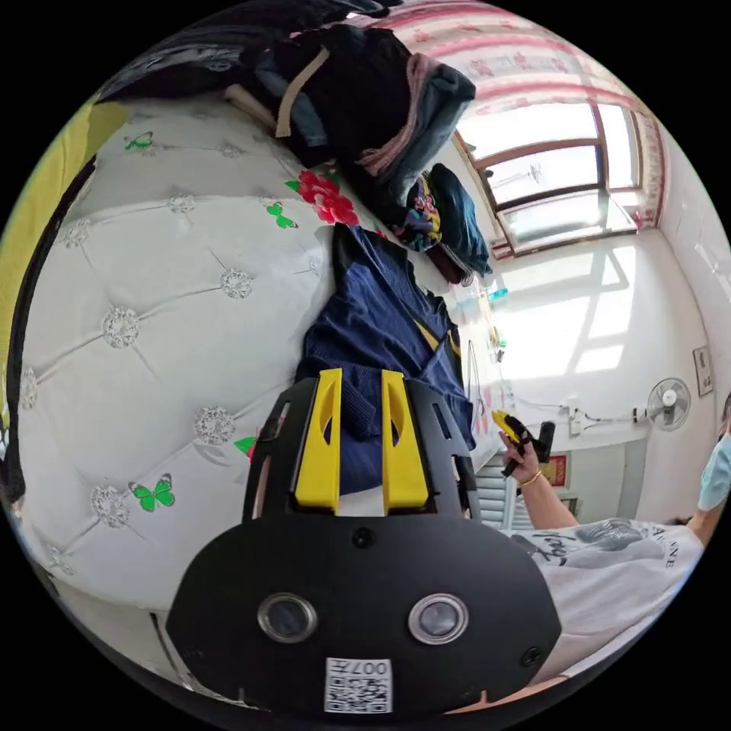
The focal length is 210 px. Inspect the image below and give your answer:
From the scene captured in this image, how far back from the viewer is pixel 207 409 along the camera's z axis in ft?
0.496

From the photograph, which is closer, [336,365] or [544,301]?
[336,365]

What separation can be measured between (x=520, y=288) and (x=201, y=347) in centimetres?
256.3

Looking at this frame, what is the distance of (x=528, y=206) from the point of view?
1.449 m

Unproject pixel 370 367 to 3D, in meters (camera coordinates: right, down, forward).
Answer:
(0.004, -0.005, 0.316)

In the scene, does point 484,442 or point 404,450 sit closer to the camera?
point 404,450

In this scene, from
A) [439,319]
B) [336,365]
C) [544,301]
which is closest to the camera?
[336,365]

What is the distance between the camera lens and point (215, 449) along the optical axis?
0.486ft

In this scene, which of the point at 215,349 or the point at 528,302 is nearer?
the point at 215,349

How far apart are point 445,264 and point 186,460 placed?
2.832 ft

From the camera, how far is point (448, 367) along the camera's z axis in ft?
1.834

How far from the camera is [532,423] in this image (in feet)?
5.230

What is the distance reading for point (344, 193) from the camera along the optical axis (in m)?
0.361

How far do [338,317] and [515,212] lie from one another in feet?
8.621

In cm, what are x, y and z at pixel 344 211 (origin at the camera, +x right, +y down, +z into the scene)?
(-4.5, -31.0, 35.0)

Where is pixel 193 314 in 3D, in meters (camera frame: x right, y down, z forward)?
(-0.156, -0.050, 0.150)

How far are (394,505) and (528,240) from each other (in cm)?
273.2

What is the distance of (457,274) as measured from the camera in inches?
29.77

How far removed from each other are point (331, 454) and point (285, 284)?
0.731 ft

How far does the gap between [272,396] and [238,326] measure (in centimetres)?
7.7

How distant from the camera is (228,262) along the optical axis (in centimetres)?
17.9

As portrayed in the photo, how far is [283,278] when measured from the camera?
0.757 feet

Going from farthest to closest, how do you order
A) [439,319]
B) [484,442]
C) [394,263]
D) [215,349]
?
[484,442]
[439,319]
[394,263]
[215,349]
